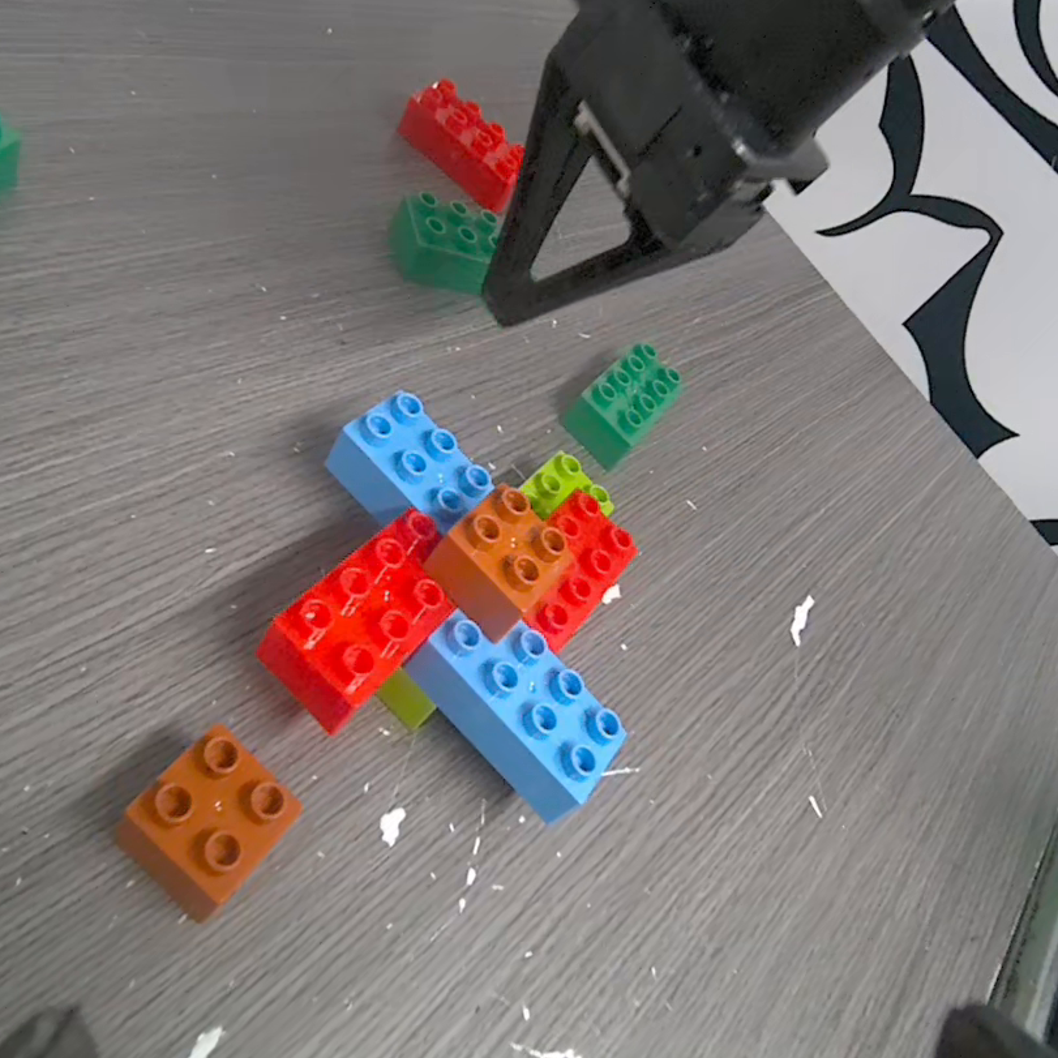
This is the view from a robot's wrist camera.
To reach the red lego brick near (333, 649), the dark green studded brick near (637, 388) would have to move horizontally in the image, toward the left.
Left/right direction to push the dark green studded brick near (637, 388) to the orange-brown square brick near (210, 817): left.
Looking at the image, the dark green studded brick near (637, 388) is positioned relative to the orange-brown square brick near (210, 817) in this vertical direction: up.
the depth move for the dark green studded brick near (637, 388) to reach the orange-brown square brick near (210, 817), relative to the camera, is closer
In this shot, the vertical image direction of the orange-brown square brick near (210, 817) with respect to the red lego brick near (333, 649) is down.
The depth of the dark green studded brick near (637, 388) relative to the red lego brick near (333, 649), from the camera's perspective: farther.
